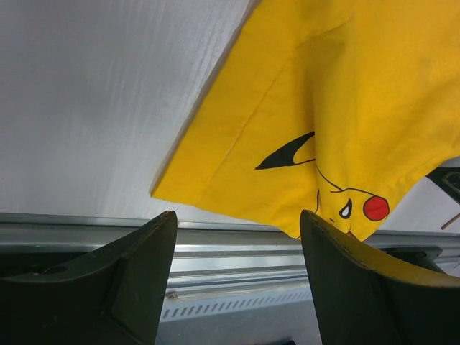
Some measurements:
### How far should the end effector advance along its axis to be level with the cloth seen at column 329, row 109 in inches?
Around 4.4in

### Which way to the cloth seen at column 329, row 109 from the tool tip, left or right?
Right

